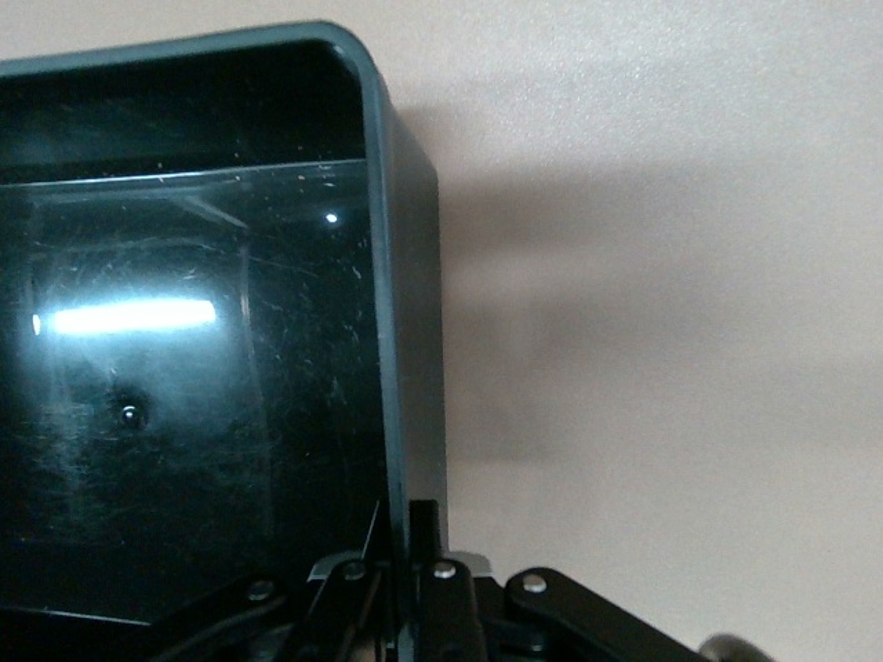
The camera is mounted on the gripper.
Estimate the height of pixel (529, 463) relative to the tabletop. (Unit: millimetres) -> Roughly 0 mm
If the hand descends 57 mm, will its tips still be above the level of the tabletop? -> Yes
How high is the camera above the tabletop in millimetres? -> Roughly 217 mm
